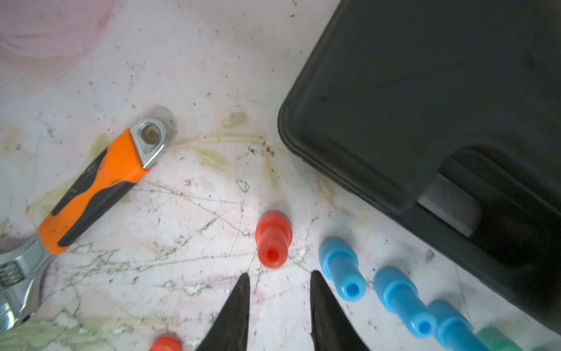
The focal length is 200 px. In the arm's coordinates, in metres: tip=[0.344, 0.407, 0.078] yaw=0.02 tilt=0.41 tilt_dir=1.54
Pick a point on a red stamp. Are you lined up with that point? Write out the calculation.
Red stamp: pixel (273, 240)
Going straight down, the gripper lands at: (278, 264)
Gap right in the picture: about -0.004 m
Gap up in the picture: about 0.012 m
Picture right, in the arm's axes = (cos(yaw), sin(yaw)) = (cos(0.02), sin(0.02)) = (1.000, 0.020)
Picture up, in the arm's axes = (-sin(yaw), cos(yaw)) = (-0.020, 1.000)
Move = gap right * picture right + gap up * picture up = -0.004 * (1.000, 0.020) + 0.012 * (-0.020, 1.000) = (-0.004, 0.012) m
Target = tip + move = (0.344, 0.407) + (-0.004, 0.012) = (0.340, 0.419) m
Distance to move = sqrt((-0.004)^2 + 0.012^2) = 0.013 m
Lined up (within 0.02 m)? 0.013 < 0.02, so yes
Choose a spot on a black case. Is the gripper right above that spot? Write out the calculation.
Black case: pixel (410, 91)
Going straight down, the gripper lands at: (278, 264)
Gap right in the picture: about 0.050 m
Gap up in the picture: about 0.081 m
Picture right, in the arm's axes = (cos(yaw), sin(yaw)) = (cos(0.02), sin(0.02)) = (1.000, 0.020)
Picture up, in the arm's axes = (-sin(yaw), cos(yaw)) = (-0.020, 1.000)
Move = gap right * picture right + gap up * picture up = 0.050 * (1.000, 0.020) + 0.081 * (-0.020, 1.000) = (0.048, 0.082) m
Target = tip + move = (0.344, 0.407) + (0.048, 0.082) = (0.392, 0.489) m
Distance to move = sqrt(0.048^2 + 0.082^2) = 0.095 m
Lined up (within 0.02 m)? 0.095 >= 0.02, so no
